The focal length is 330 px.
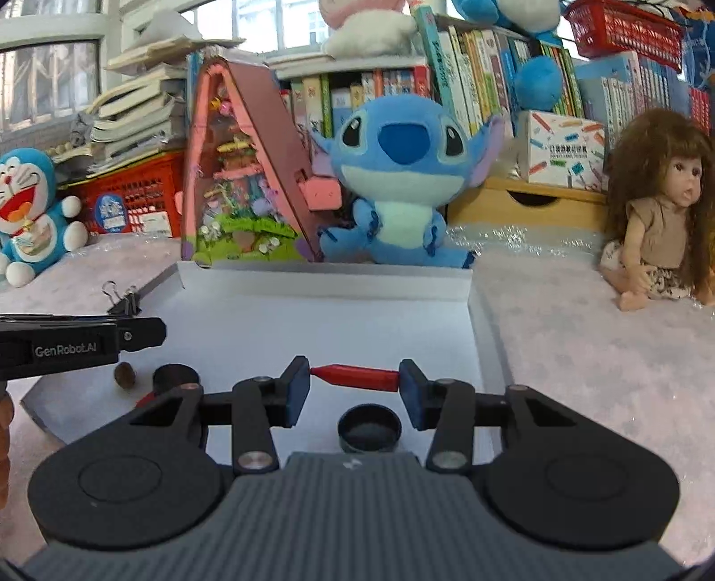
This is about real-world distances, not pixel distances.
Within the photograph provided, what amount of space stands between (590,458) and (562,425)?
0.058ft

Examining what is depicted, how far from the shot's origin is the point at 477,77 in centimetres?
38.2

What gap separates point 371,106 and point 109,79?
780 millimetres

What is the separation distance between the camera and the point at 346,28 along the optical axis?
0.40 m

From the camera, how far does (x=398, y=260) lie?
1.095 ft

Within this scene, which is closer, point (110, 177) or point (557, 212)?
point (557, 212)

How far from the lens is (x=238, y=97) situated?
0.29 metres

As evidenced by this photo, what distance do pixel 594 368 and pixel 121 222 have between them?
0.70m

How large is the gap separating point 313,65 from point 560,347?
436 mm

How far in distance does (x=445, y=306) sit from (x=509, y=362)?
11.4cm

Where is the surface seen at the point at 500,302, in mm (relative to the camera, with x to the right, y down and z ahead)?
(137, 16, 290)

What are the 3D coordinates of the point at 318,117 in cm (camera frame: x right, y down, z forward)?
(-4.8, -23.3, 42.3)

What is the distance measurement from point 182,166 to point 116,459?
503 millimetres

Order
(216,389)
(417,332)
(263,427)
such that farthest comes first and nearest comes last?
(417,332) > (216,389) > (263,427)

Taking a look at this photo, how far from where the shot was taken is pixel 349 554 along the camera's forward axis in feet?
0.12

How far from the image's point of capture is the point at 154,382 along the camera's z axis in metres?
0.18

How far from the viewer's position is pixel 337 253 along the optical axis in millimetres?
329

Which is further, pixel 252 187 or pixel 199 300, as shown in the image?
pixel 252 187

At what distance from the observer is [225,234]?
37.5 centimetres

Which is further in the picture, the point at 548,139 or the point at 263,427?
the point at 548,139

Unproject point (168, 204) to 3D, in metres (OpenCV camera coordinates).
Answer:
(-0.291, -0.127, 0.459)

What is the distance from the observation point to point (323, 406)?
0.19 m

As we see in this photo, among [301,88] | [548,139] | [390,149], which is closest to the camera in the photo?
[390,149]
